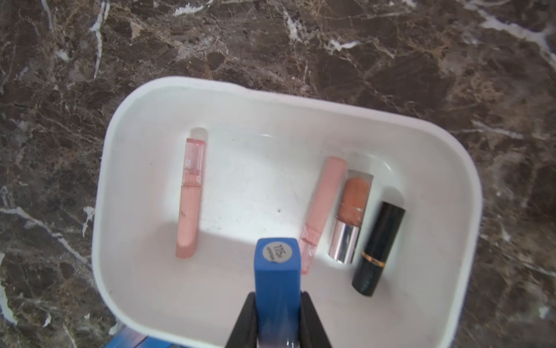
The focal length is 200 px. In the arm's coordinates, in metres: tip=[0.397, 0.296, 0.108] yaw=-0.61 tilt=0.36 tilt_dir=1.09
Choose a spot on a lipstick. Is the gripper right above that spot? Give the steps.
Lipstick: at (276, 270)
Going straight down, the gripper lands at: (277, 285)
Error right in the picture ≈ 0.000 m
Error up in the picture ≈ 0.019 m
Picture right, in the arm's axes = (cos(yaw), sin(yaw)) = (cos(-0.61), sin(-0.61)) = (0.820, -0.573)
Picture up, in the arm's axes = (-sin(yaw), cos(yaw)) = (0.573, 0.820)
Move = error right * picture right + error up * picture up = 0.000 * (0.820, -0.573) + 0.019 * (0.573, 0.820) = (0.011, 0.016) m
Target = tip + move = (0.397, 0.296) + (0.011, 0.016) = (0.408, 0.312) m
Length of the move = sqrt(0.011^2 + 0.016^2) = 0.019 m
Lined up (within 0.02 m)? 0.019 < 0.02, so yes
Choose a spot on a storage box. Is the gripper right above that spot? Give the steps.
Storage box: at (300, 102)
Going straight down, the gripper lands at: (277, 285)
Error right in the picture ≈ 0.012 m
Error up in the picture ≈ 0.089 m
Picture right, in the arm's axes = (cos(yaw), sin(yaw)) = (cos(-0.61), sin(-0.61)) = (0.820, -0.573)
Picture up, in the arm's axes = (-sin(yaw), cos(yaw)) = (0.573, 0.820)
Move = error right * picture right + error up * picture up = 0.012 * (0.820, -0.573) + 0.089 * (0.573, 0.820) = (0.061, 0.066) m
Target = tip + move = (0.397, 0.296) + (0.061, 0.066) = (0.458, 0.362) m
Length of the move = sqrt(0.061^2 + 0.066^2) = 0.090 m
Lined up (within 0.02 m)? 0.090 >= 0.02, so no
